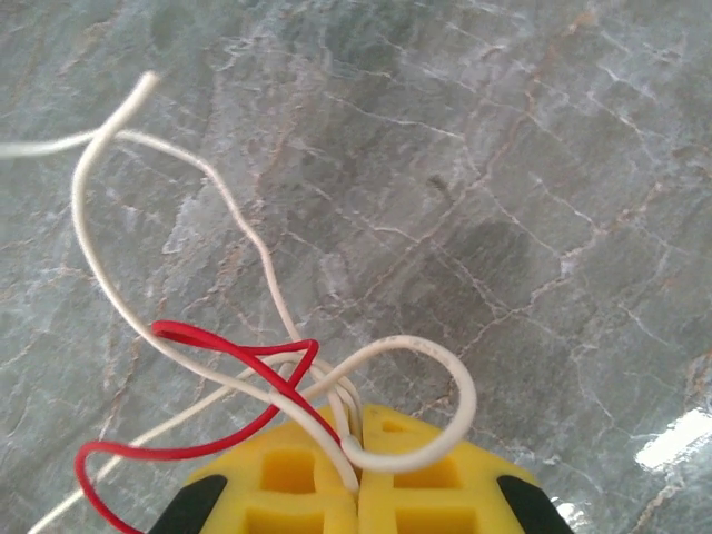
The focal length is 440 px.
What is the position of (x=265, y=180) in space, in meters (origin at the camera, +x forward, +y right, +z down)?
(0.131, -0.029, -0.025)

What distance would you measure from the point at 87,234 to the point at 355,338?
0.326 feet

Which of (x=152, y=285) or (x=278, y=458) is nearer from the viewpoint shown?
(x=278, y=458)

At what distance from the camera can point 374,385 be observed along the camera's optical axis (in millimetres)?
122

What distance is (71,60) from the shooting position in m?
0.149

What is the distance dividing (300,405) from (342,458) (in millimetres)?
13

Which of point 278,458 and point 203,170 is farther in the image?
point 203,170

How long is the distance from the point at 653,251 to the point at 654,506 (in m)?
0.062

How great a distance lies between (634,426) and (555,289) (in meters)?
0.038

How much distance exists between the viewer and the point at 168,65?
0.459 feet

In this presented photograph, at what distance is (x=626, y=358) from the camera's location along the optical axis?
0.107 meters

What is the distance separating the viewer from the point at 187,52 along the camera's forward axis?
138 millimetres

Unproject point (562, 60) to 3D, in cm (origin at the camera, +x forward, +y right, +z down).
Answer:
(11.1, 5.2, -5.2)

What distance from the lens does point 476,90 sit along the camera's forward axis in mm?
116

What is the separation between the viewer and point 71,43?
0.149m

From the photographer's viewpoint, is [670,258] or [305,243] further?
[305,243]

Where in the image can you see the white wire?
(267, 267)

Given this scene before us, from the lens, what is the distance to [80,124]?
0.486 feet
